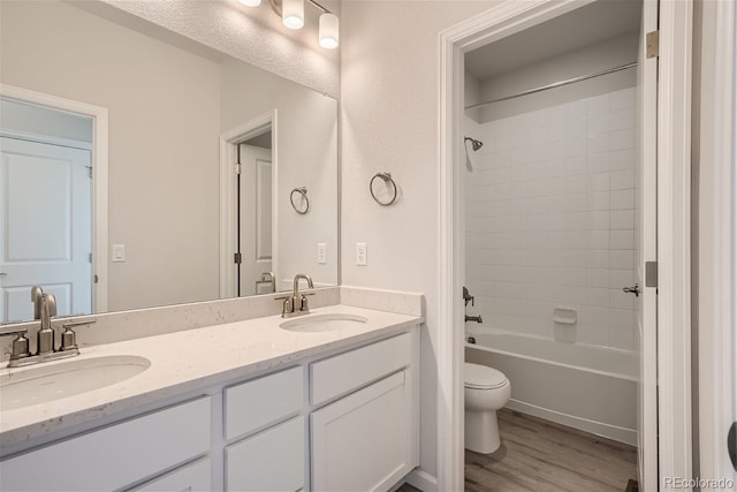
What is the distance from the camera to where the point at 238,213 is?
1.71 meters

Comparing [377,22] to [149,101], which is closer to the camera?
[149,101]

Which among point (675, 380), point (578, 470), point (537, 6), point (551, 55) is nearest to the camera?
point (675, 380)

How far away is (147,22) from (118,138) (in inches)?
18.7

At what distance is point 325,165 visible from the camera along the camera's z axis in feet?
6.83

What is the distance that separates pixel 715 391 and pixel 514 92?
117 inches

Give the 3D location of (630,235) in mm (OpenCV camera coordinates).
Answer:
(1859, -74, 2561)

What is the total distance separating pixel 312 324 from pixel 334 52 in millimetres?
1538

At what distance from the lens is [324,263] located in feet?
6.75

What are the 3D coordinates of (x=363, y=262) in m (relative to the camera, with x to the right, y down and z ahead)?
(-0.03, 0.09, 1.99)

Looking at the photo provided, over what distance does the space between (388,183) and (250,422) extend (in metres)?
1.24

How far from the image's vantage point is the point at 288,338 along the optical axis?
4.44 feet

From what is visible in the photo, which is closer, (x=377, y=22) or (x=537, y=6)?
(x=537, y=6)

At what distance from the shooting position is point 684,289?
3.52 feet

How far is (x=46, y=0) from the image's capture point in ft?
3.92

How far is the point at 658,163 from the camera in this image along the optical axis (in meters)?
1.15

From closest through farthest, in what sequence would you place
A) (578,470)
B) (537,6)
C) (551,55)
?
(537,6) < (578,470) < (551,55)

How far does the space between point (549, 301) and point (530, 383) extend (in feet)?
2.48

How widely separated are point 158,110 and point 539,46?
2.63 meters

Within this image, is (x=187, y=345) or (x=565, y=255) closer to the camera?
(x=187, y=345)

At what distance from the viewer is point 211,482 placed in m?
0.98

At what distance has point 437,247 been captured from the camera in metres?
1.66

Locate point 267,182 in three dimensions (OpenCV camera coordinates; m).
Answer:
(-0.51, -0.32, 1.84)
